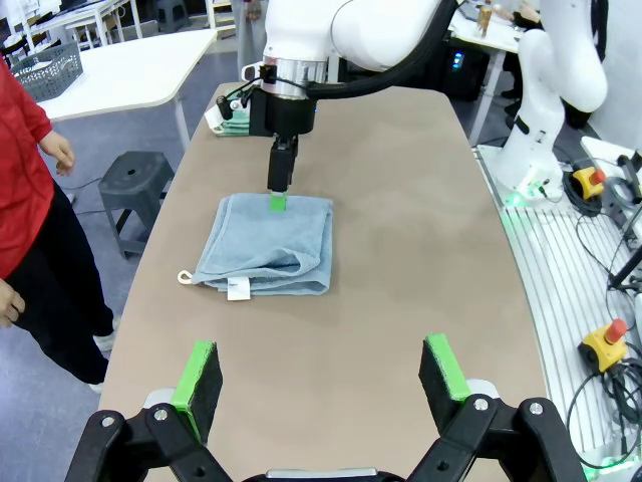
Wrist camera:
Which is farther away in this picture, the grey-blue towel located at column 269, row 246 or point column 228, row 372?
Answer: grey-blue towel located at column 269, row 246
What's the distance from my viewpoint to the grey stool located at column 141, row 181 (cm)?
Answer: 129.6
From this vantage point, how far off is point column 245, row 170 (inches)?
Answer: 25.9
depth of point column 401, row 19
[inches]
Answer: 13.8
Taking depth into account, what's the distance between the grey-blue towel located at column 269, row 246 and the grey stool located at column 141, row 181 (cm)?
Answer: 100.6
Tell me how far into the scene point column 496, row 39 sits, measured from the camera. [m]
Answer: 1.557
